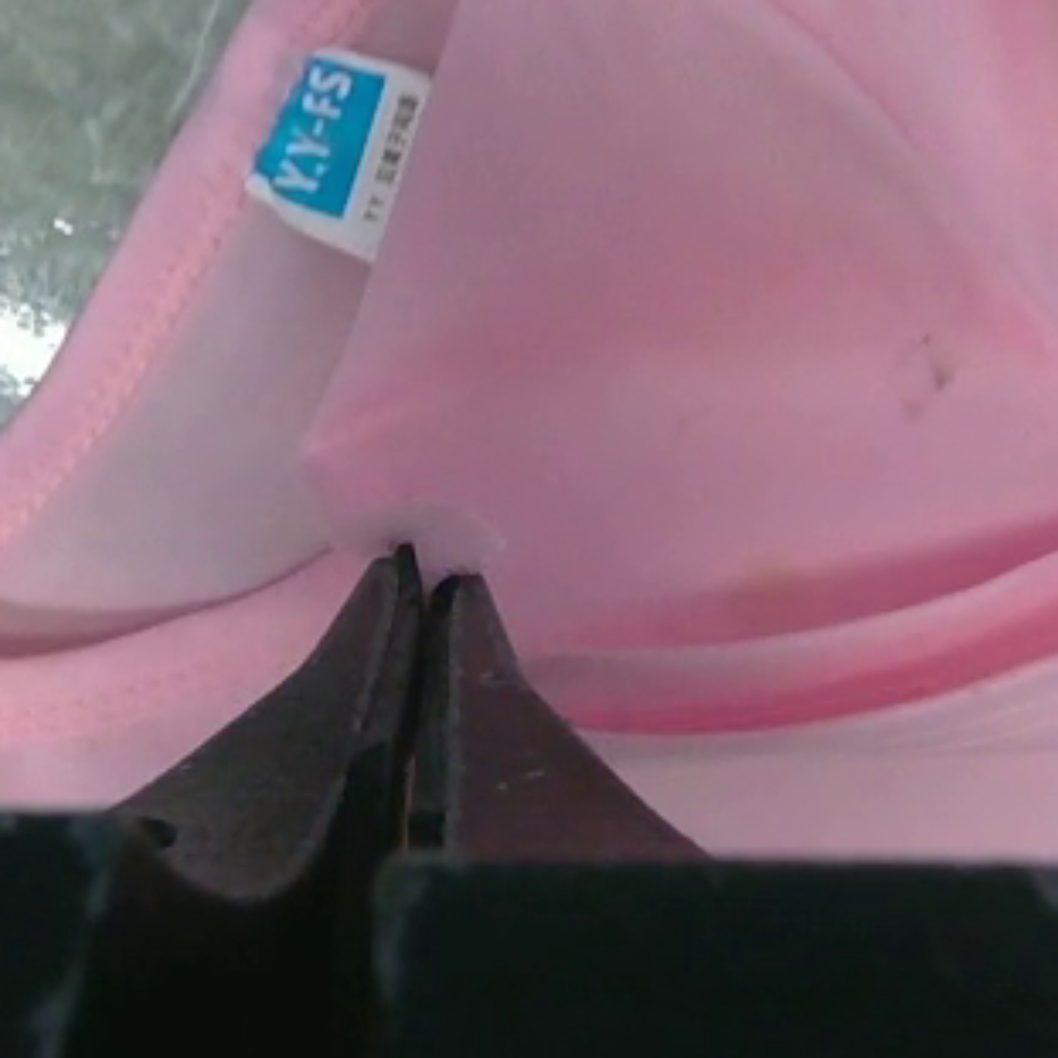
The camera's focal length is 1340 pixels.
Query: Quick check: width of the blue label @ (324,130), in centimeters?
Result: I'd put it at 1.2 cm.
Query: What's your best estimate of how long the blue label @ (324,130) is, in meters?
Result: Roughly 0.020 m.
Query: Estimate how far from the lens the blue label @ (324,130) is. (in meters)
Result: I'd say 0.180 m.
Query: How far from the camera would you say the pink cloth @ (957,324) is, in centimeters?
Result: Roughly 19.5 cm from the viewpoint.
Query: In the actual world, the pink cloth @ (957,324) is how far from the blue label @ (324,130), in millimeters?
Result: They're about 95 mm apart.
